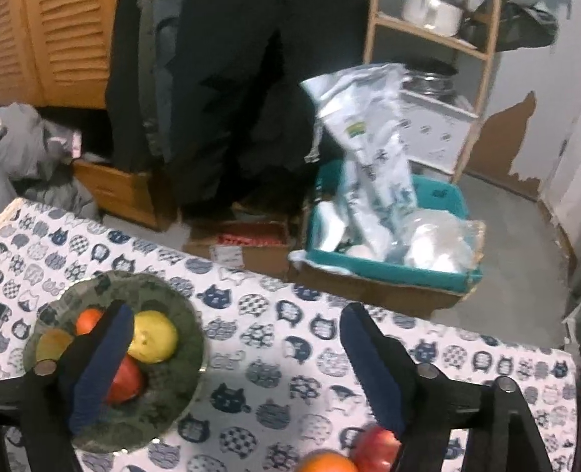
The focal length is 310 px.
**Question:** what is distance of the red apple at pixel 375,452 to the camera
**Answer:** around 254 mm

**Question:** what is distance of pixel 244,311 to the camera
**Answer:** around 395 mm

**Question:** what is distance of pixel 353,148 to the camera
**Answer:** around 489 mm

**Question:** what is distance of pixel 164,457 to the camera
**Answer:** around 253 mm

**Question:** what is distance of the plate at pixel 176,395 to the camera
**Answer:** around 311 mm

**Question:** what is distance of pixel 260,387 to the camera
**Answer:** around 322 mm

